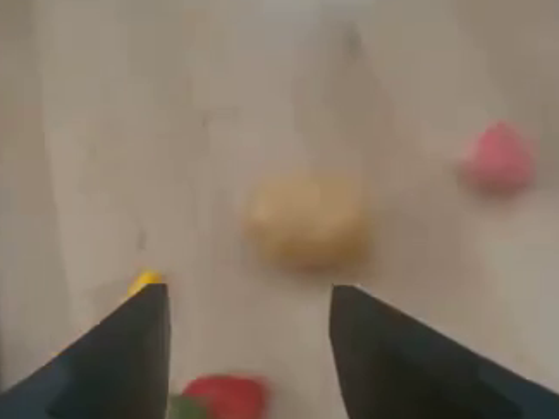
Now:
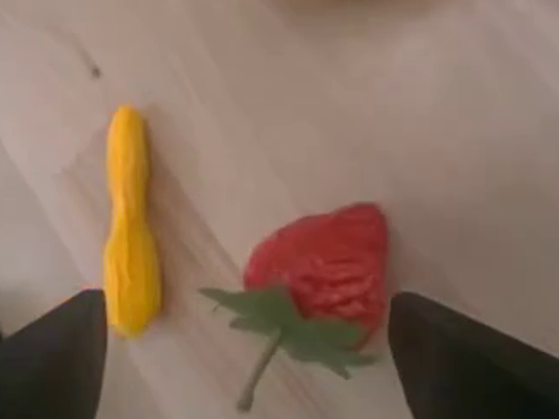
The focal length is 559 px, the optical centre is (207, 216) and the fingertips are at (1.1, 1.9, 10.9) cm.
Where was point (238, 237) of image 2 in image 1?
[186, 369]
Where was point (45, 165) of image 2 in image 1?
[83, 281]
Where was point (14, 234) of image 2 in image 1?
[39, 312]
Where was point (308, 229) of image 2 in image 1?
[224, 382]
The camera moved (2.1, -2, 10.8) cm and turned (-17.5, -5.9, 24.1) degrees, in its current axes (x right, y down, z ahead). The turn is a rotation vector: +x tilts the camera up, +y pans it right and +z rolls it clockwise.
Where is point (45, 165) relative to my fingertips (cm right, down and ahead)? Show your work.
Same point in image 1: (83, 281)
Lens distortion: small
Without the rotation = (83, 281) rotated by (17.5, 5.9, -24.1) degrees = (142, 147)
Disparity in x = 142 - 45 = 97 px
Pixels from centre = 142 - 207 = -65 px
Depth = (focal length * move right - pixels from centre * move ahead) / disparity = (559 * 2.1 - (-65) * 10.8) / 97 = (1173.9 - (-702)) / 97 = 1875.9 / 97 = 19.3 cm
Right of the camera = (x - centre x) * depth / focal length = (45 - 207) * 19.3 / 559 = -5.6 cm
Down from the camera = (y - centre y) * depth / focal length = (165 - 216) * 19.3 / 559 = -1.8 cm
Offset = (right, down, depth) - fingertips = (-5.6, -1.8, 19.3) - (1.1, 1.9, 10.9) = (-6.7, -3.7, 8.4) cm
Is that point where the fingertips would close? no
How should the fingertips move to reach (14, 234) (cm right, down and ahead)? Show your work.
Same point in image 1: (39, 312)
Lens distortion: small
Without the rotation = (39, 312) rotated by (17.5, 5.9, -24.1) degrees = (118, 191)
Disparity in x = 118 - 14 = 104 px
Pixels from centre = 118 - 207 = -89 px
Depth = (focal length * move right - pixels from centre * move ahead) / disparity = (559 * 2.1 - (-89) * 10.8) / 104 = (1173.9 - (-961.2)) / 104 = 2135.1 / 104 = 20.5 cm
Right of the camera = (x - centre x) * depth / focal length = (14 - 207) * 20.5 / 559 = -7.1 cm
Down from the camera = (y - centre y) * depth / focal length = (234 - 216) * 20.5 / 559 = 0.7 cm
Offset = (right, down, depth) - fingertips = (-7.1, 0.7, 20.5) - (1.1, 1.9, 10.9) = (-8.2, -1.2, 9.6) cm
Is that point where the fingertips would close? no
